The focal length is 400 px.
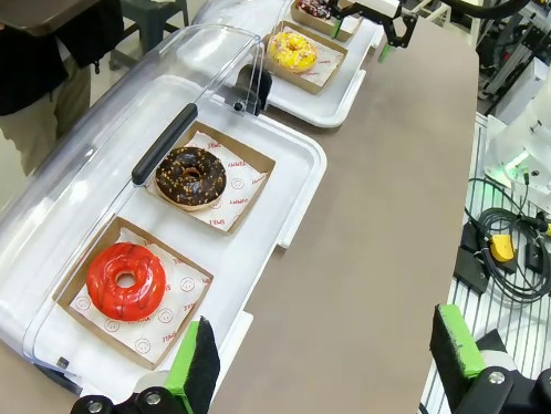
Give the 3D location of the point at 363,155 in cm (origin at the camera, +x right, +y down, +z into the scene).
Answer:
(14.1, -8.3, 63.2)

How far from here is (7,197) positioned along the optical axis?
1.31 metres

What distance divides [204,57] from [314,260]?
28.9 centimetres

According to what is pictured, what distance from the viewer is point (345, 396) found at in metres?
0.44

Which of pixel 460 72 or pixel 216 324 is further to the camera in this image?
pixel 460 72

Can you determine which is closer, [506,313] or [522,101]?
[506,313]

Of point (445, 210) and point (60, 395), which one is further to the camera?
point (445, 210)

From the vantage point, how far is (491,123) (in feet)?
3.27

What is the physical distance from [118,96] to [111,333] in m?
0.26

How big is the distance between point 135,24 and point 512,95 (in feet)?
6.92

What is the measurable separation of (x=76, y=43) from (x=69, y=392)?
25.85 inches

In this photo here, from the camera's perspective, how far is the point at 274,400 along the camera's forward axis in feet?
1.39

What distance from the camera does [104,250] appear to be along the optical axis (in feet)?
1.43

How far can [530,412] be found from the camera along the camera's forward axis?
0.09 meters

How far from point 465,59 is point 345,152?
525 mm

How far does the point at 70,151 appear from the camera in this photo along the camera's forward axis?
0.35 m

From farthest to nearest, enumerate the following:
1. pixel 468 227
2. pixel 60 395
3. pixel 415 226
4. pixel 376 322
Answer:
pixel 468 227, pixel 415 226, pixel 376 322, pixel 60 395

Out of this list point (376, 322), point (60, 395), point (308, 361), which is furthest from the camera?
point (376, 322)

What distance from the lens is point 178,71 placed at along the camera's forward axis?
1.326 feet

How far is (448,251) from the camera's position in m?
0.58

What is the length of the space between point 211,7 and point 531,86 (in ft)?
6.80

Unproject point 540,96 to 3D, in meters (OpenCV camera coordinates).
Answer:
(0.616, -0.257, 0.770)

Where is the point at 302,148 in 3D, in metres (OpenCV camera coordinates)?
(0.040, -0.085, 0.583)
